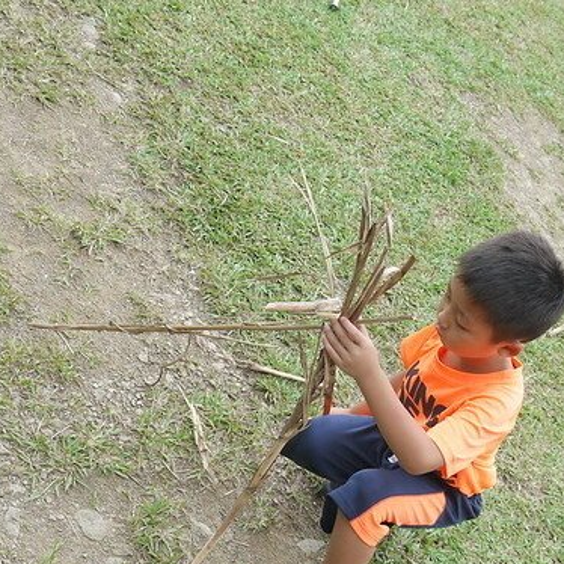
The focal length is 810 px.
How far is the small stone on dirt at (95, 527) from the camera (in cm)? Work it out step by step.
Endpoints: (76, 524), (111, 524)
Actual size ≈ 9.8 cm
Size in the image = 111 − 76 = 35 px
Distance from the camera = focal length × actual size ÷ size in the image = 810 × 9.8 ÷ 35 = 226.8 cm
